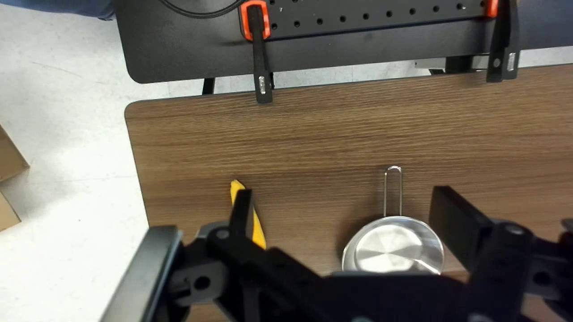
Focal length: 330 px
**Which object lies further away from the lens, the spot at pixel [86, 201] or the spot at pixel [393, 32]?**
spot at pixel [86, 201]

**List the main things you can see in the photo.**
A metal pan with a handle, a yellow object, a wooden tabletop, a black perforated panel held by orange and black clamps, cardboard at the left edge, and dark gripper parts are in view.

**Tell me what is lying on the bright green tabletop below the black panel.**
The tabletop is brown wood grain rather than green, and a metal pan and a yellow object are lying on it.

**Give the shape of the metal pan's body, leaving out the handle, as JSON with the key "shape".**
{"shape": "round"}

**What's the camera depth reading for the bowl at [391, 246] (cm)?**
44.9

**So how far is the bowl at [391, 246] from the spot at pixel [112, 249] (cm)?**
119.9

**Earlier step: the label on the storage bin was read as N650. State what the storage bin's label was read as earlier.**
N650

